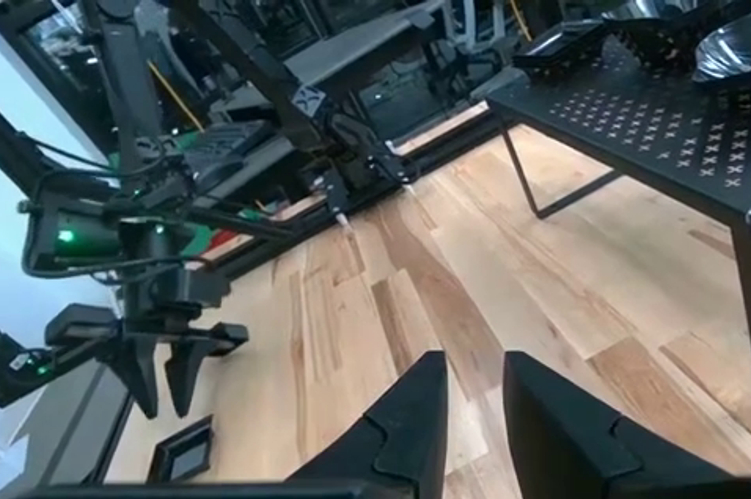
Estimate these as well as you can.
**From the tips of the fingers, how far forward along the approach axis is the small dark plate located at (x=179, y=462)?**
27.6 cm

**Q: how far are the fingertips from the black perforated stand located at (x=748, y=154)?**
19.8 cm

**How far do you have to raise or lower the gripper, in its own frame, to point straight at the small dark plate located at (x=179, y=462)?**
Down: 25.8 cm

**Sideways adjustment for the small dark plate located at (x=179, y=462)?**
Left: 24.1 cm

